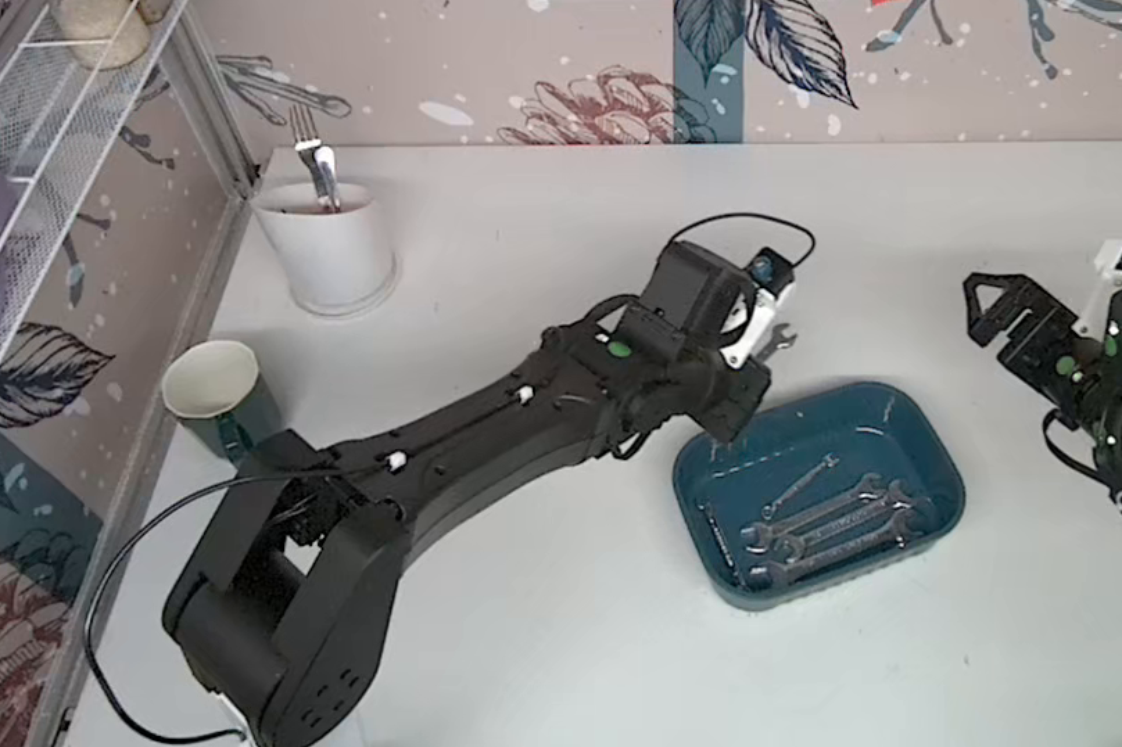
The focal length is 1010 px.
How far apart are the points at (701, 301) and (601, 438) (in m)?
0.127
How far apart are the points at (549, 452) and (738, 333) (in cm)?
20.7
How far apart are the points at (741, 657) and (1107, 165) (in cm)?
75.2
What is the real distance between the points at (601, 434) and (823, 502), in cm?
38.7
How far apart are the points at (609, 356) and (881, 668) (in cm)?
41.2
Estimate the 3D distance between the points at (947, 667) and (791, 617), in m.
0.136
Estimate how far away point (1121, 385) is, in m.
0.696
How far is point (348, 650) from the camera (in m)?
0.469
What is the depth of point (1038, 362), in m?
0.794
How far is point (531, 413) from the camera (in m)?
0.588
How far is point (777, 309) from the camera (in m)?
0.806
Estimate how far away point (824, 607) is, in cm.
88.6
